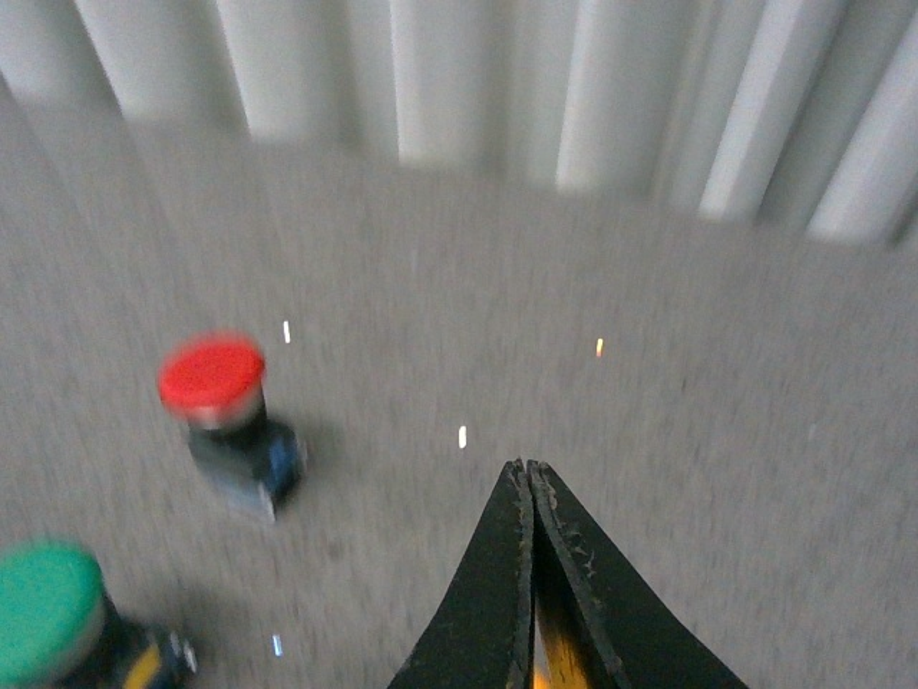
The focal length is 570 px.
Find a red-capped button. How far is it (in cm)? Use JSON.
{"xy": [215, 372], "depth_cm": 22.7}
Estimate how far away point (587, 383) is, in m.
0.323
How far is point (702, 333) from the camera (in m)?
0.351
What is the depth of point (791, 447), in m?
0.289
